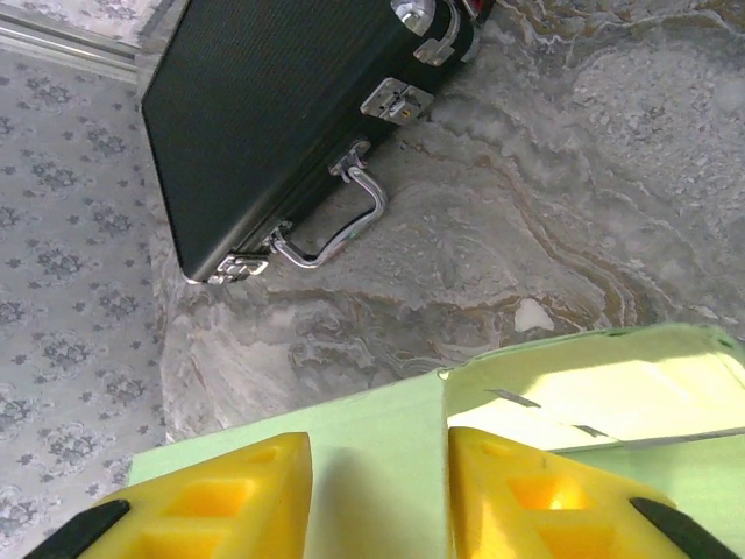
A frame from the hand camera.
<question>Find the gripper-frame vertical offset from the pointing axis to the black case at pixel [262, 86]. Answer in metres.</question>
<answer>Up by 0.060 metres.</answer>
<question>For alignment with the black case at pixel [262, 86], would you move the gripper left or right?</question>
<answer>Left.</answer>
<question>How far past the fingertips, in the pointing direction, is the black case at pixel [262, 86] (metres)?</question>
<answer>Approximately 0.253 metres.</answer>
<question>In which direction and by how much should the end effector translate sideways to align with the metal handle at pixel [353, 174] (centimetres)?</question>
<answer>Left by 1.3 centimetres.</answer>
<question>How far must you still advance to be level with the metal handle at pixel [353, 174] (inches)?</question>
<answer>Approximately 8.7 inches.</answer>
